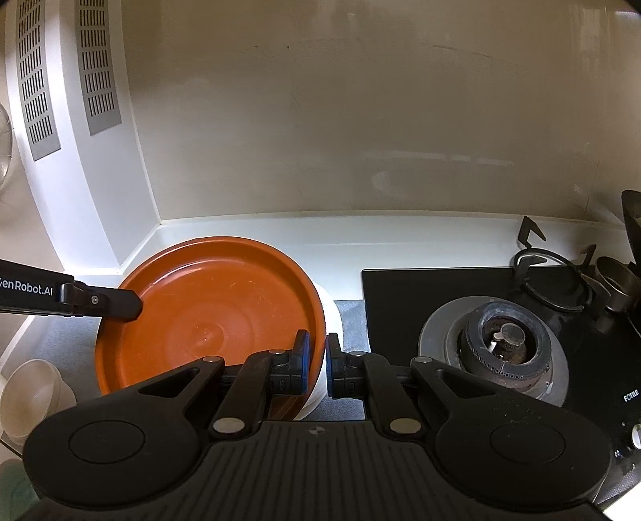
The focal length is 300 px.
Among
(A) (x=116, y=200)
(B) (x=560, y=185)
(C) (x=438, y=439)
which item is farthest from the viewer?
(B) (x=560, y=185)

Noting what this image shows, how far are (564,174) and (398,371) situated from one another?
57.2cm

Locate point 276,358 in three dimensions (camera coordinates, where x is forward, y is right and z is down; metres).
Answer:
(0.099, -0.014, 0.029)

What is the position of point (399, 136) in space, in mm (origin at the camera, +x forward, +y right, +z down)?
(399, 119, -199)

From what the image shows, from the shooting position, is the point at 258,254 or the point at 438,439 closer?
the point at 438,439

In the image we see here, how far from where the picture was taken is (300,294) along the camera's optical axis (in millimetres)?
170

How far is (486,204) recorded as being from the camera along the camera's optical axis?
454 millimetres

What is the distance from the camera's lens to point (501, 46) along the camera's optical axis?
28.7 centimetres

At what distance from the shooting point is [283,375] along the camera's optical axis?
91mm

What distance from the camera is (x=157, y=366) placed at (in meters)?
0.152

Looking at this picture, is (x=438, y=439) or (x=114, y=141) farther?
(x=114, y=141)

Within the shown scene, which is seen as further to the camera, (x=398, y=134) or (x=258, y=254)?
(x=398, y=134)

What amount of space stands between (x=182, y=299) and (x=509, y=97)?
1.649ft

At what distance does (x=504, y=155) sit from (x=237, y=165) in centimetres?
43.3

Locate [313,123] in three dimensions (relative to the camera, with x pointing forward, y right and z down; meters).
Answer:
(0.394, -0.008, -0.213)

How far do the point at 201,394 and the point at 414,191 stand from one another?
453 mm

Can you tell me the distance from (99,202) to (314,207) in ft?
1.101

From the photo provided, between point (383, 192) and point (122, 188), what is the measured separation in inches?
16.26

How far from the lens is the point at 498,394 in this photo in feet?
0.208

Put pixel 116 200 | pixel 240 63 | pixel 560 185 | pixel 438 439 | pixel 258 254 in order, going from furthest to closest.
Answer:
pixel 560 185, pixel 116 200, pixel 240 63, pixel 258 254, pixel 438 439

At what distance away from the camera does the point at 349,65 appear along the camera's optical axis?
0.338 meters

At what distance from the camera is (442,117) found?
0.374 metres

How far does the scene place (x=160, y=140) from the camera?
405mm
